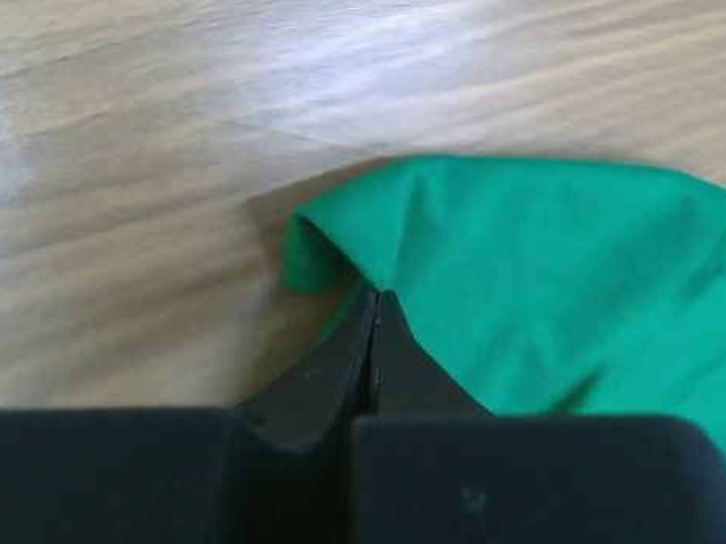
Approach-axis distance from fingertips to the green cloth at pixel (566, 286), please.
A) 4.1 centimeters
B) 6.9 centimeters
A

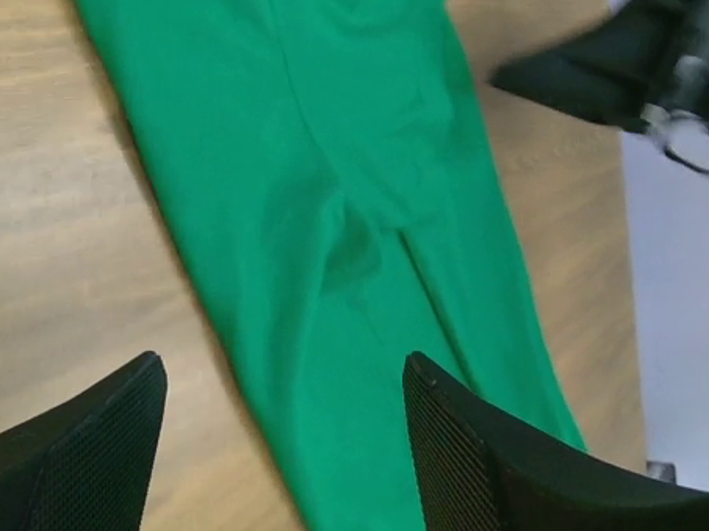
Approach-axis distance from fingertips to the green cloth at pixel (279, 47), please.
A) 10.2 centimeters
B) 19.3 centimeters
B

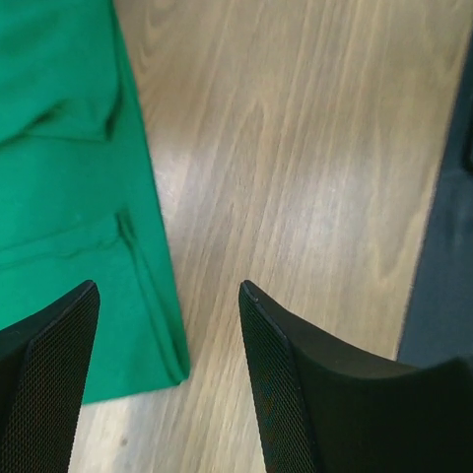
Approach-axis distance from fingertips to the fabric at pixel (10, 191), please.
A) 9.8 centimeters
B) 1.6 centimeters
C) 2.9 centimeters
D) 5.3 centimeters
A

